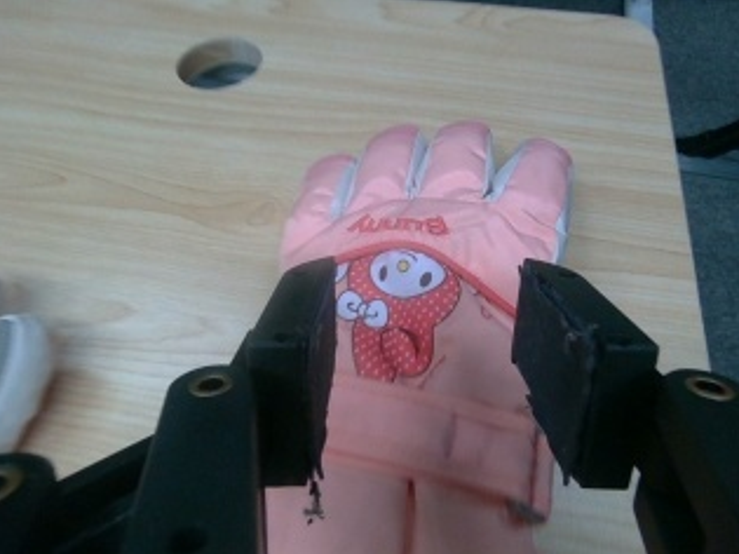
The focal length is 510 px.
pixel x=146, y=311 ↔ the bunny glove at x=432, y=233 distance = 12.3 cm
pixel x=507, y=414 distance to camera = 13.5 cm
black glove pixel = not in the image
